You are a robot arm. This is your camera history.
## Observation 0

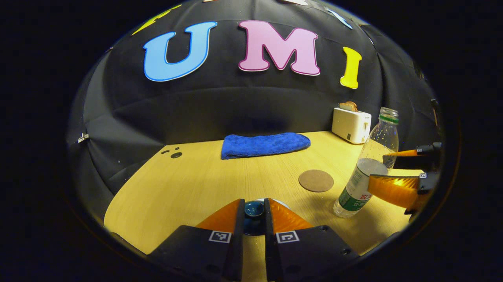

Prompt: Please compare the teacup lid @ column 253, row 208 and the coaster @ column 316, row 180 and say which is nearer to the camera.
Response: The teacup lid

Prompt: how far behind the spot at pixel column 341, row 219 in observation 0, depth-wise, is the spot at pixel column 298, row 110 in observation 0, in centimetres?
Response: ~39.7 cm

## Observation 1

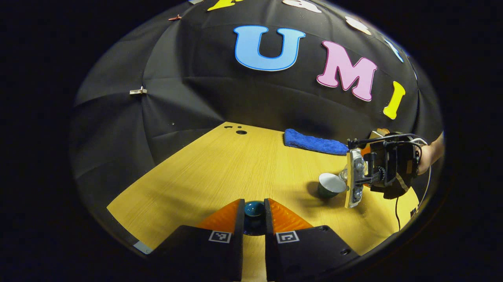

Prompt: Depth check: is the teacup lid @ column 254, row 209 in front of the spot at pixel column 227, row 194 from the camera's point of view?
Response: Yes

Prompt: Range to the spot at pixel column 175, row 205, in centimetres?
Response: ~18.7 cm

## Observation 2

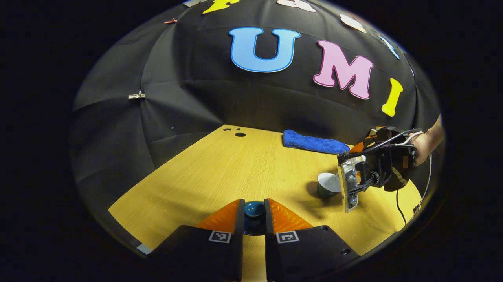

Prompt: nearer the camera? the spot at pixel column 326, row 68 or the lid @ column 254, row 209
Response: The lid @ column 254, row 209

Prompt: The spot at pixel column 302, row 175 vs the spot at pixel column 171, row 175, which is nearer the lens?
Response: The spot at pixel column 171, row 175

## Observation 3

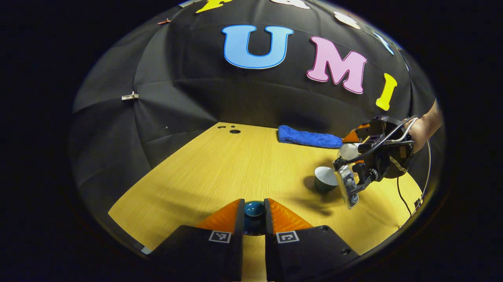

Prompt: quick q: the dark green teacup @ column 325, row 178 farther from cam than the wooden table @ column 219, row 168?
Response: No

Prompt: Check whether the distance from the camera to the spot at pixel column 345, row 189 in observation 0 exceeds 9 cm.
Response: Yes

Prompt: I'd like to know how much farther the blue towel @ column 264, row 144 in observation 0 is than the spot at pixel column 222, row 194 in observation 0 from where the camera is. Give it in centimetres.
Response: ~24.6 cm

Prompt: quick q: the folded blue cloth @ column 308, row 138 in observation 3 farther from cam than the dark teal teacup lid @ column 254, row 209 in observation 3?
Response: Yes

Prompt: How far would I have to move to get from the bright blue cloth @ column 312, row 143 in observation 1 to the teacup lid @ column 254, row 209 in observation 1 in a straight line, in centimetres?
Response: ~55.1 cm

